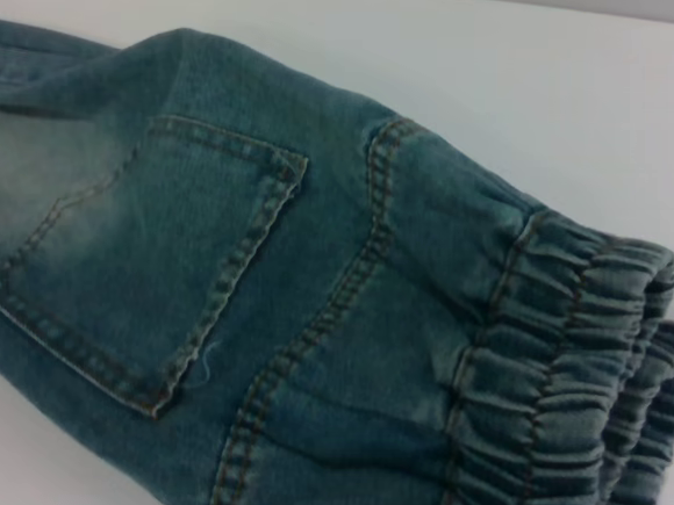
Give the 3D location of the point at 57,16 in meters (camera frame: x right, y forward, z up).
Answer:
(-0.171, 0.433, 0.144)

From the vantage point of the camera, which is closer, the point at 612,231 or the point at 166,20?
the point at 612,231

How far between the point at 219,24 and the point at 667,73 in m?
0.231

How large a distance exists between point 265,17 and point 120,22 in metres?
0.092

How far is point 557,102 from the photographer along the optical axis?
12.38 inches

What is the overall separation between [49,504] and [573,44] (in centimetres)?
29.9

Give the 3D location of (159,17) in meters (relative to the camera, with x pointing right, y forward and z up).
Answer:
(-0.102, 0.410, 0.136)

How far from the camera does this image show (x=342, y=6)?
37.9cm

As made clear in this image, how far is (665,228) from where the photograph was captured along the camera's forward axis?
272mm

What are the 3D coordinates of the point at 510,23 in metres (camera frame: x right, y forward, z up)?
(0.084, 0.345, 0.111)

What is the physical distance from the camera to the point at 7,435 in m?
0.292

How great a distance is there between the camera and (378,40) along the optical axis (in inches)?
14.19

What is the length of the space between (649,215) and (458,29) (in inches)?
5.36

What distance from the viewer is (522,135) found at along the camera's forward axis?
1.016 ft

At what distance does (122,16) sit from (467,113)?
8.75 inches

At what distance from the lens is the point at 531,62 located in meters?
0.330

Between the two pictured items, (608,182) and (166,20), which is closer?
(608,182)

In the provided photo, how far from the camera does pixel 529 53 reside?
33.2cm

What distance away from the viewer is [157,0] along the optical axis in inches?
16.46

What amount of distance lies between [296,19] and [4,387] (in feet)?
0.769
